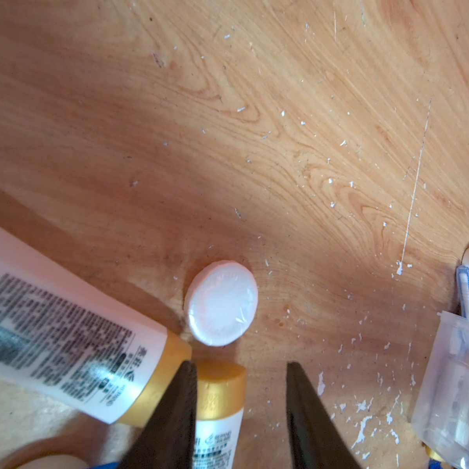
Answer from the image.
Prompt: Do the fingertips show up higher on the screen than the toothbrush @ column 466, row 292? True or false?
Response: False.

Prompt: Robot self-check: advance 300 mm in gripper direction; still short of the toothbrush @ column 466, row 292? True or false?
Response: False.

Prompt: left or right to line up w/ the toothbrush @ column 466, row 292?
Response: Right.

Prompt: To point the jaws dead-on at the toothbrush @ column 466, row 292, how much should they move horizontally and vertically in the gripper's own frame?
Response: Right 297 mm, down 145 mm.

